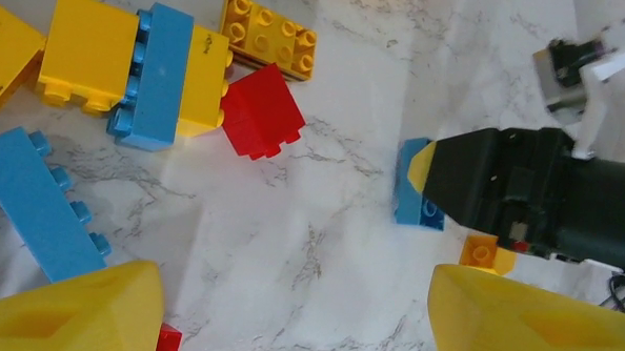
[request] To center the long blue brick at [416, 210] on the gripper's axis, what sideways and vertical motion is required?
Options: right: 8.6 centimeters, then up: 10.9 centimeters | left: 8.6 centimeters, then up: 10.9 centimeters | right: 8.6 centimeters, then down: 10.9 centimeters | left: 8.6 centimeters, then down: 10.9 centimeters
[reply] right: 8.6 centimeters, then down: 10.9 centimeters
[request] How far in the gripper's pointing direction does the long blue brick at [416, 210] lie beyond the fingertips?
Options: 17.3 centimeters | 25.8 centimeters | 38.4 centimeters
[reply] 17.3 centimeters
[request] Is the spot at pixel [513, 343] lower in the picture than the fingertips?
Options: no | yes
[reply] yes
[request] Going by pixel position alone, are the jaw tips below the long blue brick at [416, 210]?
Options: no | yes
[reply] yes
